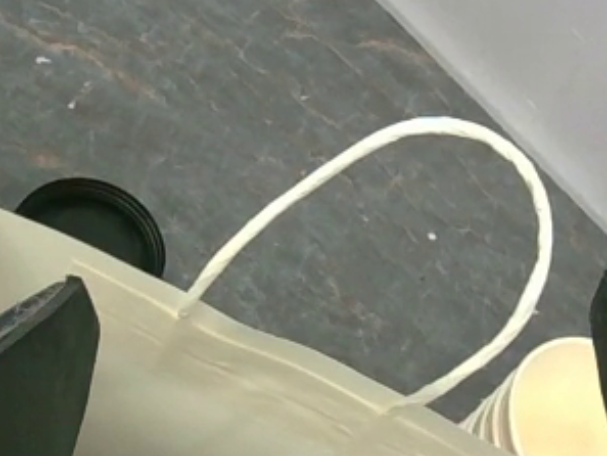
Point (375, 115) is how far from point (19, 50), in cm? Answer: 28.6 centimetres.
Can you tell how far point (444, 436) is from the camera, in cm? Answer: 29.0 centimetres.
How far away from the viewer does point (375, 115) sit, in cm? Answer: 74.4 centimetres.
